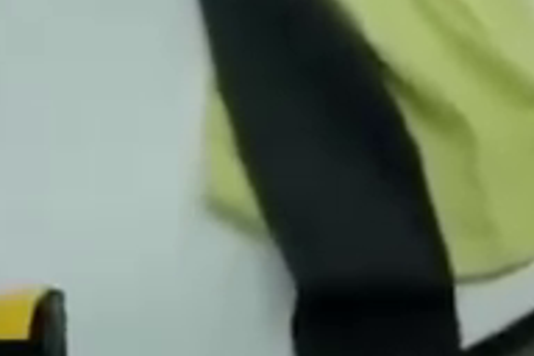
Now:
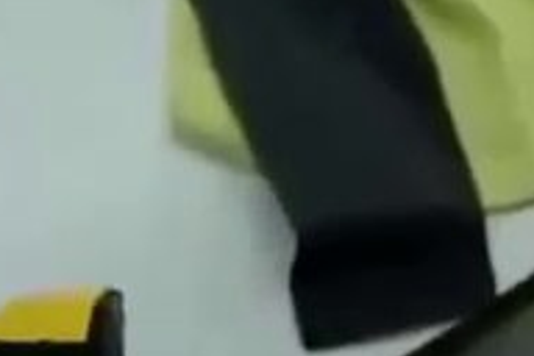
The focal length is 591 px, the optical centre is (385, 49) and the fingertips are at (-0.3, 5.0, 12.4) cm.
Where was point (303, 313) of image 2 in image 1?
[300, 352]
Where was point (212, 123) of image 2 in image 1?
[236, 199]
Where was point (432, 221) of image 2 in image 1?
[410, 287]
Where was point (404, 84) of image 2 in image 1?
[392, 175]
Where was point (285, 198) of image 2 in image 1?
[290, 262]
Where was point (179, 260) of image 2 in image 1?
[202, 303]
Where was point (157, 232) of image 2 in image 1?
[185, 280]
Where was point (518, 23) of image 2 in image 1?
[496, 125]
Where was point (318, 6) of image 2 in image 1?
[325, 107]
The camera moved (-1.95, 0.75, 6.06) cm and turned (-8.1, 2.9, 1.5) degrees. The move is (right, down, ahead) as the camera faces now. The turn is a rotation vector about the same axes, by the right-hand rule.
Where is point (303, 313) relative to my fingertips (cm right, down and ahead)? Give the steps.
In image 1: (300, 352)
Lens distortion: too large to triangulate
Depth by eye ≈ 21.3 cm
Right of the camera ≈ -3.2 cm
Down from the camera ≈ 10.3 cm
Offset = (right, down, depth) - fingertips = (-3.2, 10.3, 21.3) - (-0.3, 5.0, 12.4) = (-2.9, 5.3, 8.9) cm
Between the fingers? no
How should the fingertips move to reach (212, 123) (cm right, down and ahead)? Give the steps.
In image 1: (236, 199)
Lens distortion: small
Without the rotation = (236, 199) rotated by (8.1, -2.9, -1.5) degrees = (211, 118)
Shift in y = 118 - 123 = -5 px, too small to triangulate
Depth by eye ≈ 23.6 cm
Right of the camera ≈ -7.1 cm
Down from the camera ≈ 3.1 cm
Offset = (right, down, depth) - fingertips = (-7.1, 3.1, 23.6) - (-0.3, 5.0, 12.4) = (-6.8, -1.9, 11.2) cm
Between the fingers? no
